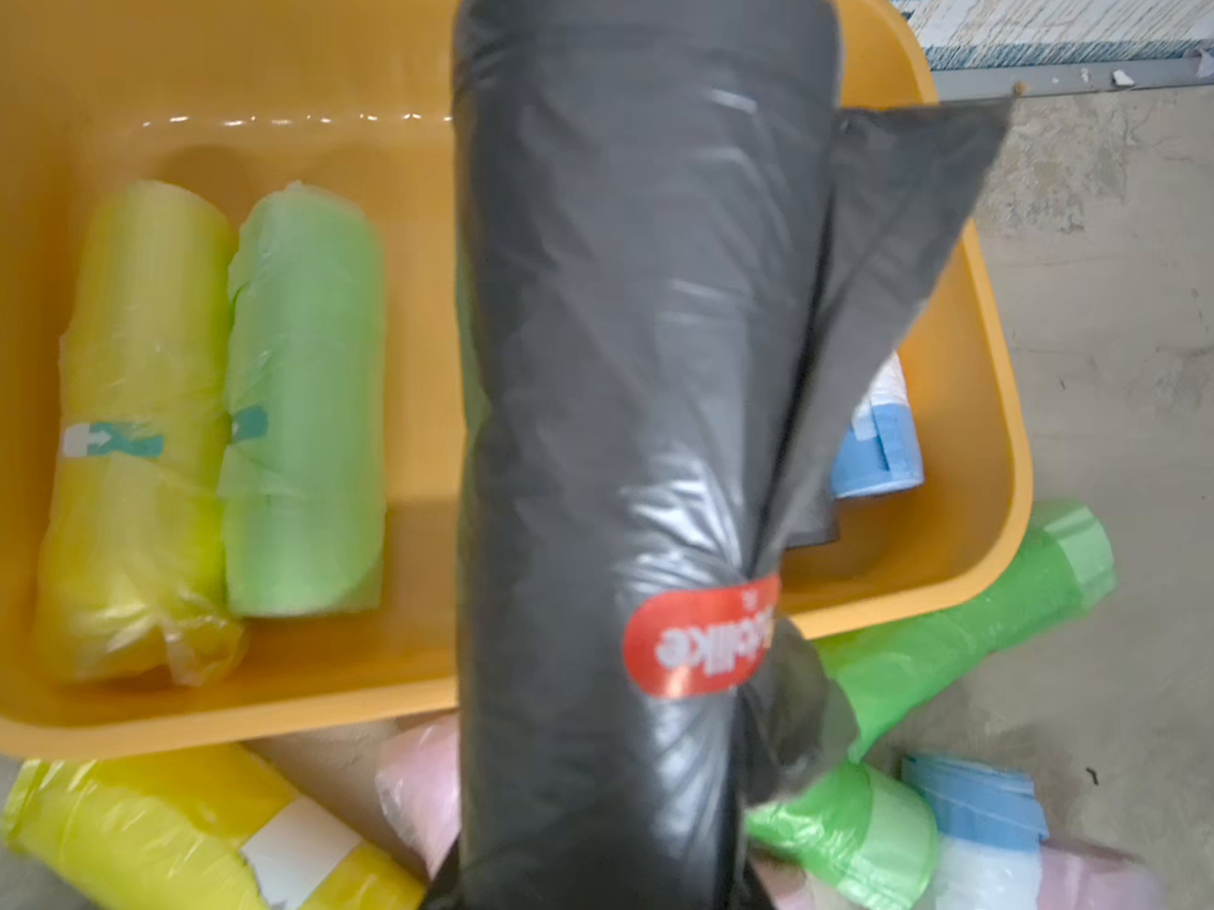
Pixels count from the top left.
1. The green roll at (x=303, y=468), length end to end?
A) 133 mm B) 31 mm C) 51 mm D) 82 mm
A) 133 mm
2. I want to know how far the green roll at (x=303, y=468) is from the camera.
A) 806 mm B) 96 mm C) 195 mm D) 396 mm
C) 195 mm
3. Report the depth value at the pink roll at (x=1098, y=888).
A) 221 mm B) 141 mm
A) 221 mm
